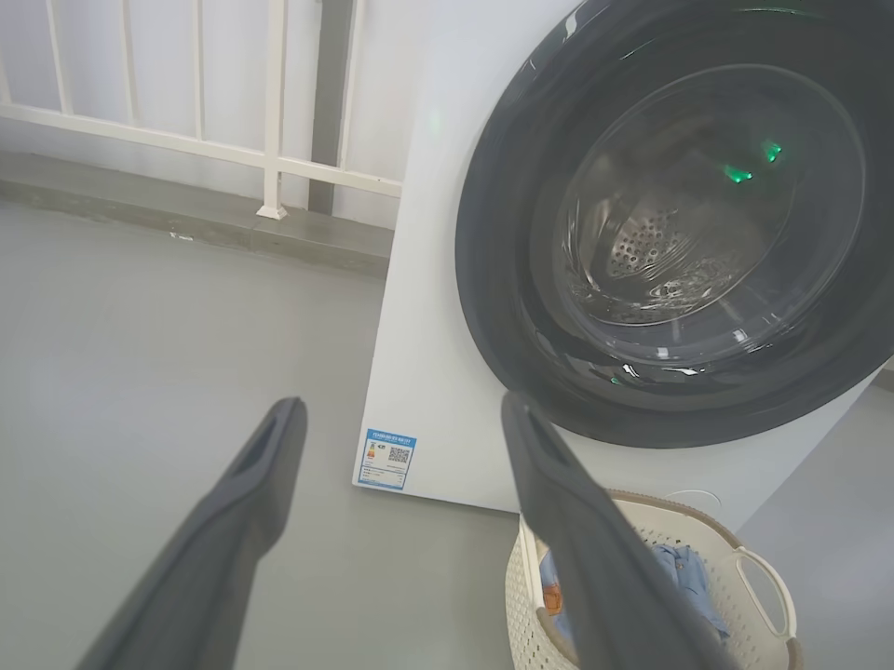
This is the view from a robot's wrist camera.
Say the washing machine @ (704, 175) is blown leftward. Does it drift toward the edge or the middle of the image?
the middle
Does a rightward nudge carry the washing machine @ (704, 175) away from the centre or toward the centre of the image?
away from the centre
